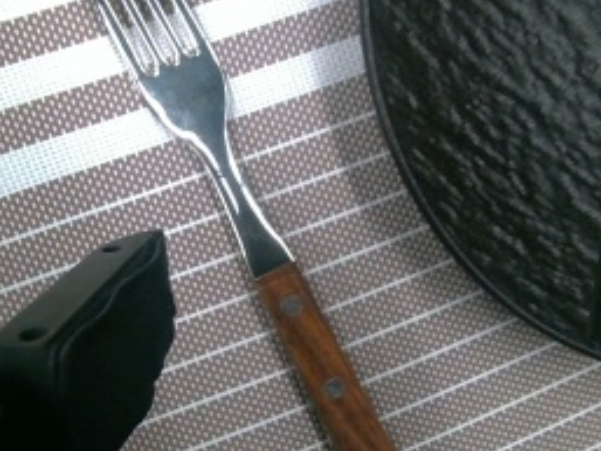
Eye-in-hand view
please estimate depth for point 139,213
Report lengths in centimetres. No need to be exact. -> Approx. 15 centimetres.
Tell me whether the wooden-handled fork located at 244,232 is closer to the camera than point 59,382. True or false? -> False.
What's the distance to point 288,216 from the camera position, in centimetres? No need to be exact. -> Approx. 15 centimetres.
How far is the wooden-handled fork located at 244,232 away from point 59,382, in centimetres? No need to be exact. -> Approx. 9 centimetres.
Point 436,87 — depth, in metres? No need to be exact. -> Approx. 0.14 metres.
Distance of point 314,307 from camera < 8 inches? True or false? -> True.
